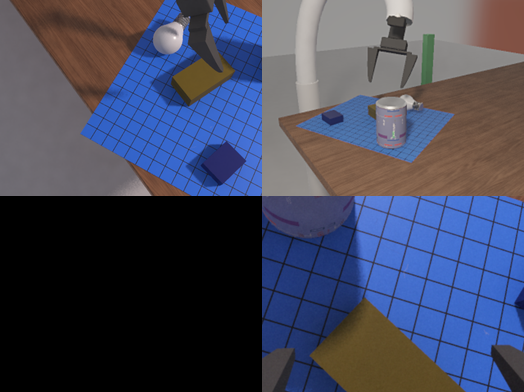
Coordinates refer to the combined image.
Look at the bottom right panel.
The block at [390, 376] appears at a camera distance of 9.2 inches.
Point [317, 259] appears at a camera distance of 10.7 inches.
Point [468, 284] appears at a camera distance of 11.4 inches.
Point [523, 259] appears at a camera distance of 11.8 inches.
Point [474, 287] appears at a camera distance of 11.4 inches.
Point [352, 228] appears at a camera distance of 11.0 inches.
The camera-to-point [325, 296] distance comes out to 10.5 inches.
